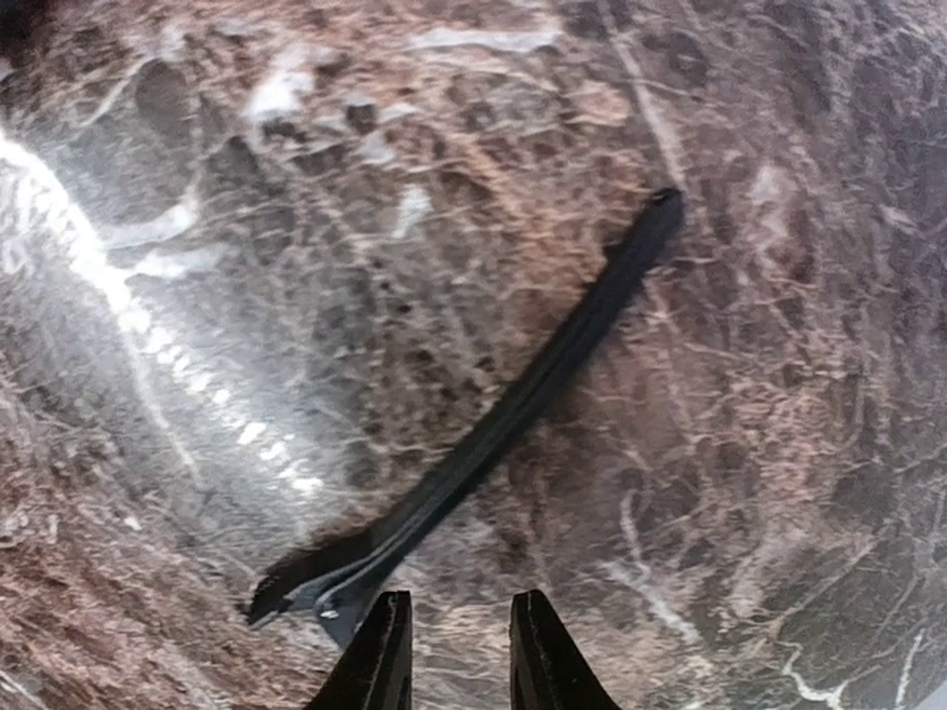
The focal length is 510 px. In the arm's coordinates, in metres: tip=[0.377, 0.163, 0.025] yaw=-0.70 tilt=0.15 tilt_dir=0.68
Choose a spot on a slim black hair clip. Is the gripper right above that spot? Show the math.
Slim black hair clip: at (333, 580)
Where the gripper would land: (460, 581)
Error right in the image ≈ -0.028 m
Error up in the image ≈ 0.000 m
Image right, in the arm's axes = (cos(yaw), sin(yaw)) = (cos(-0.70), sin(-0.70)) = (0.765, -0.644)
Image up, in the arm's axes = (-sin(yaw), cos(yaw)) = (0.644, 0.765)
Move = error right · image right + error up · image up = -0.028 · (0.765, -0.644) + 0.000 · (0.644, 0.765) = (-0.021, 0.018) m
Goal = tip + move = (0.377, 0.163) + (-0.021, 0.018) = (0.356, 0.181) m
Distance to move = √((-0.021)² + 0.018²) = 0.028 m
Lined up (within 0.02 m)? 0.028 ≥ 0.02, so no
